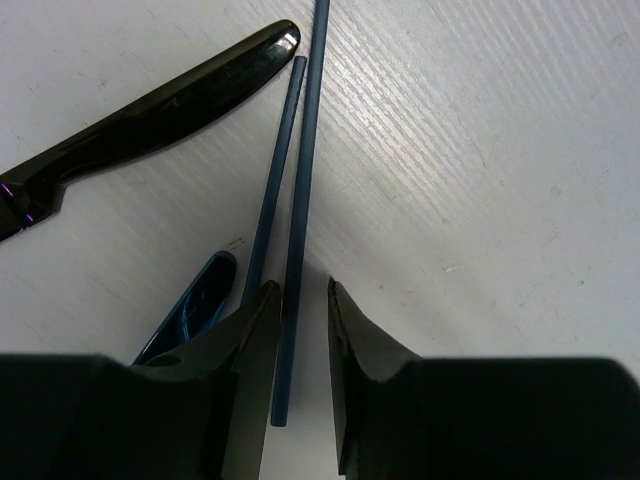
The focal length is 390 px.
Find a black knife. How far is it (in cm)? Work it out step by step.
Position in the image: (181, 107)
Edges: (131, 103), (157, 149)
Size in pixels = √((157 − 131)² + (149 − 103)²) = 53 px
Actual size ≈ 1.6 cm
Distance = focal length × actual size / size in pixels = 390 × 1.6 / 53 = 11.8 cm
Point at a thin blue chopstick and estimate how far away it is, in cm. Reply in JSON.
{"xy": [321, 19], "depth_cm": 12.5}
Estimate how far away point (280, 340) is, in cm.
15.5
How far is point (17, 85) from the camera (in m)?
0.12
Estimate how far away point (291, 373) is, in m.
0.16
